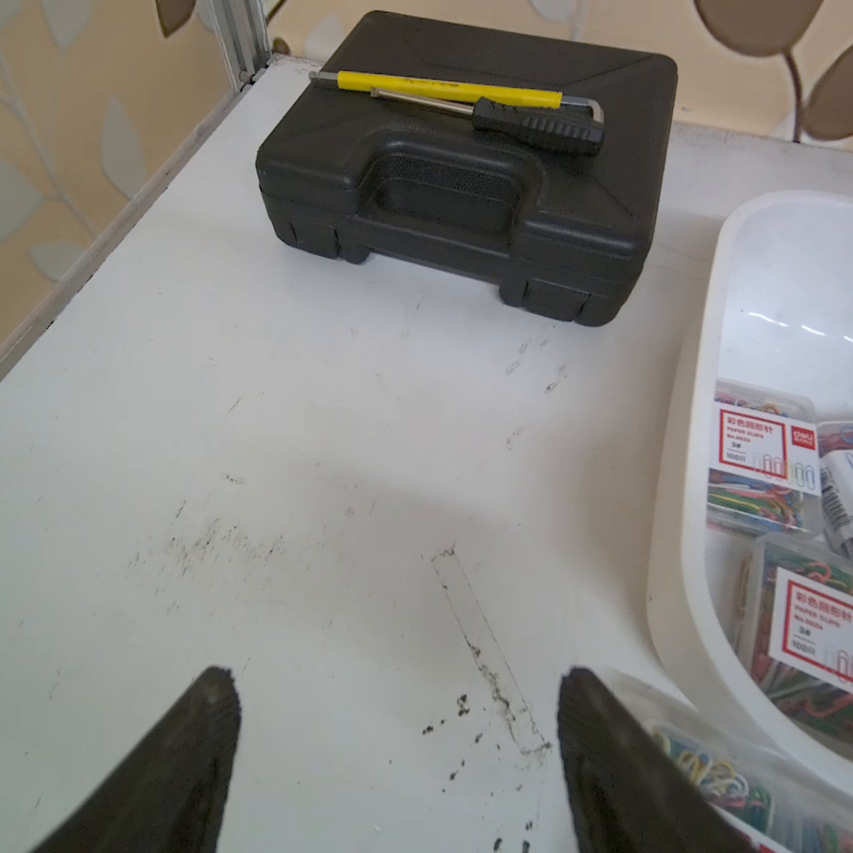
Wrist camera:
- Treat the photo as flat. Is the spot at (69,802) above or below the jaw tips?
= below
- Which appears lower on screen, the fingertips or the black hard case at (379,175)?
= the fingertips
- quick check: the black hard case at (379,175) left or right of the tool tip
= left
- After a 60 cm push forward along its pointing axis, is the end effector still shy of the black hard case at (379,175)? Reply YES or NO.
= NO
